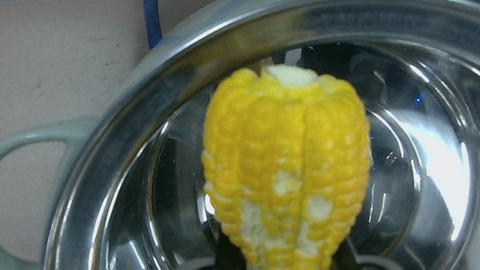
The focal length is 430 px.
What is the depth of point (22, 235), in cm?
29.5
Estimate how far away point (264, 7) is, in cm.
14.1
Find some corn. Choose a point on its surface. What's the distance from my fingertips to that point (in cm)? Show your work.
Where the fingertips would meet: pixel (278, 239), depth ~ 16.0 cm
Corn: pixel (286, 155), depth ~ 10.7 cm
Forward = object depth - fingertip depth = 10.7 - 16.0 = -5.3 cm
Right of the fingertips ~ -0.2 cm
Down from the fingertips ~ -4.0 cm
Total distance = sqrt(forward**2 + right**2 + down**2) = sqrt((-5.3)**2 + (-0.2)**2 + (-4.0)**2) = 6.6 cm
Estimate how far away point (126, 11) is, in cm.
26.9
